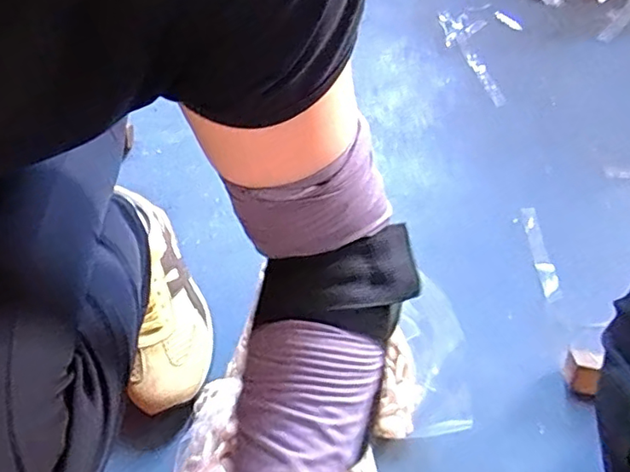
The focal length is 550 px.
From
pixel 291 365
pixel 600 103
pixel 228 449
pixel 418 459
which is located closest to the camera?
pixel 291 365

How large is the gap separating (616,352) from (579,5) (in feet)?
2.825

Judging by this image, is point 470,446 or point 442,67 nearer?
point 470,446

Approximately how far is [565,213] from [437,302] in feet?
0.927

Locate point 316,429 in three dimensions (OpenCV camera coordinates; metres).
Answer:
(0.001, 0.101, 0.306)

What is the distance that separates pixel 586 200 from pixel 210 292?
1.675 ft

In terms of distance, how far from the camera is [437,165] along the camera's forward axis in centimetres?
77.3

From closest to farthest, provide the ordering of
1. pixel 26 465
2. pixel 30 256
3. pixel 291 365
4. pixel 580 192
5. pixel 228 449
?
pixel 26 465, pixel 30 256, pixel 291 365, pixel 228 449, pixel 580 192

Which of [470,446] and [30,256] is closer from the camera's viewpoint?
[30,256]

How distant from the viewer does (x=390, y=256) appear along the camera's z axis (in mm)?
356

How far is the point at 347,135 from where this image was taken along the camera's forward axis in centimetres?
30.0

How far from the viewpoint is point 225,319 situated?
62.6cm

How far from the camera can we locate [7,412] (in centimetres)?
22.9

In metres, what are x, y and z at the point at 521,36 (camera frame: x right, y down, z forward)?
(0.365, -0.356, 0.954)

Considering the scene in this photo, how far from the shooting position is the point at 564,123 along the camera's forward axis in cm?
82.2

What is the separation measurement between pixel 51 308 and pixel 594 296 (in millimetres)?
587

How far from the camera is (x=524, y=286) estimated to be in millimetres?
674

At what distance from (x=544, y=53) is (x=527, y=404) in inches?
24.18

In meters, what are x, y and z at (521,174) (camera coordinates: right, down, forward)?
(0.288, -0.090, 0.775)

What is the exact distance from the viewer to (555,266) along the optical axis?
26.81 inches

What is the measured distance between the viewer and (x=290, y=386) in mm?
315

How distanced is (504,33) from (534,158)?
294 millimetres

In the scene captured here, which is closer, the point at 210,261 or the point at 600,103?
the point at 210,261
